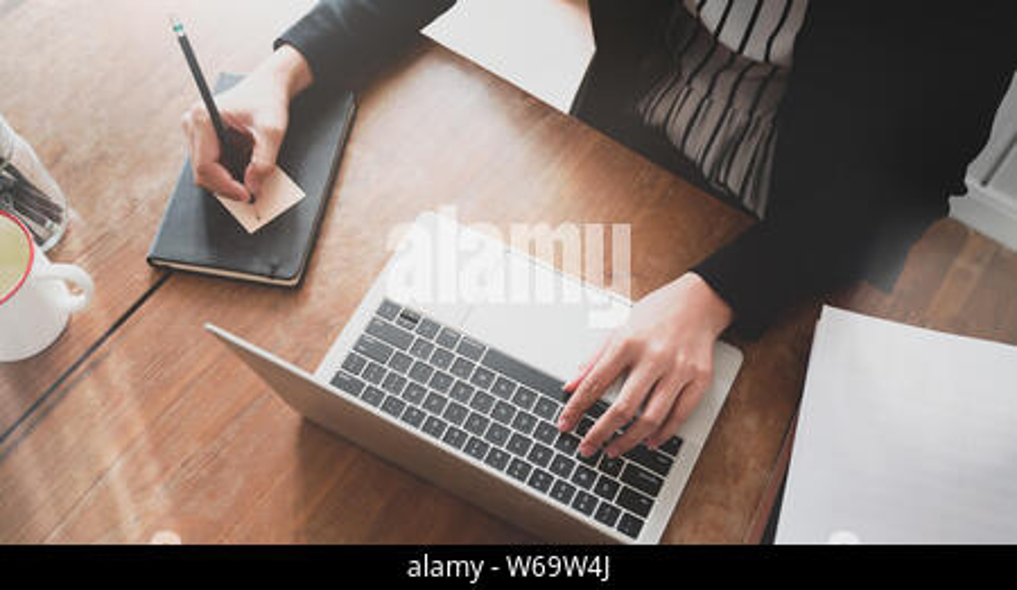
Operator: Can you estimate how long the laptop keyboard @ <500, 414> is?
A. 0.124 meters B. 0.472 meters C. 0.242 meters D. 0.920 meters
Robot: C. 0.242 meters
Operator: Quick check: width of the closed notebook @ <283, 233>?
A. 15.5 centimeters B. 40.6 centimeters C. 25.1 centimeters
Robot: A. 15.5 centimeters
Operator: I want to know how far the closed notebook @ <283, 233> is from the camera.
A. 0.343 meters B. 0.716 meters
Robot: B. 0.716 meters
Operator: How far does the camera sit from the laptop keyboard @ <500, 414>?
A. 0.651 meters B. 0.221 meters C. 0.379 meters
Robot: A. 0.651 meters
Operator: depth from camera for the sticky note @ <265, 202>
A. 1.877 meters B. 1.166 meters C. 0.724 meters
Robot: C. 0.724 meters
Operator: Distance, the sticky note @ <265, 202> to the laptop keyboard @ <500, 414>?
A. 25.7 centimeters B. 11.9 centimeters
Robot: A. 25.7 centimeters
